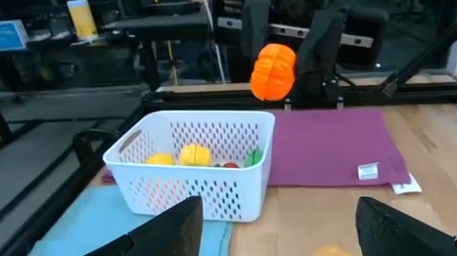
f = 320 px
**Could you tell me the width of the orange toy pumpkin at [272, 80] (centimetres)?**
Somewhere near 3.6 centimetres.

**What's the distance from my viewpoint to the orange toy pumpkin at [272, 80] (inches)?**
11.0 inches from the camera.

